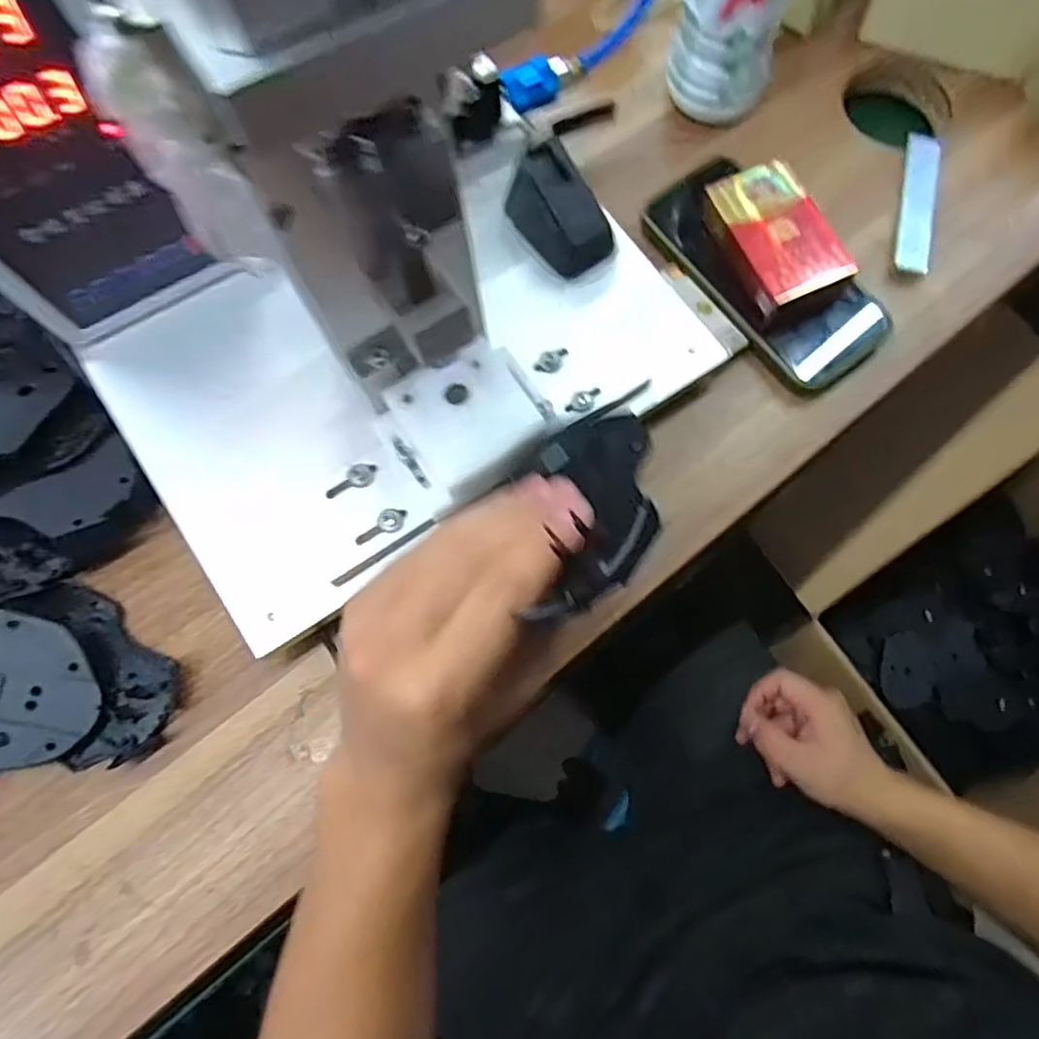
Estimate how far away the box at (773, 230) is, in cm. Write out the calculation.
Edge pixels: (737, 172), (812, 296)
Actual size ≈ 8.7 cm
Size in pixels = √((812 - 737)² + (296 - 172)²) = 145 px
Focal length ≈ 650 px
Distance from the camera = focal length × actual size / size in pixels = 650 × 8.7 / 145 = 39.0 cm
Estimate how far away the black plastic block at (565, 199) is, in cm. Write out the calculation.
Edge pixels: (527, 146), (602, 262)
Actual size ≈ 8.0 cm
Size in pixels = √((602 - 527)² + (262 - 146)²) = 138 px
Distance from the camera = focal length × actual size / size in pixels = 650 × 8.0 / 138 = 37.7 cm
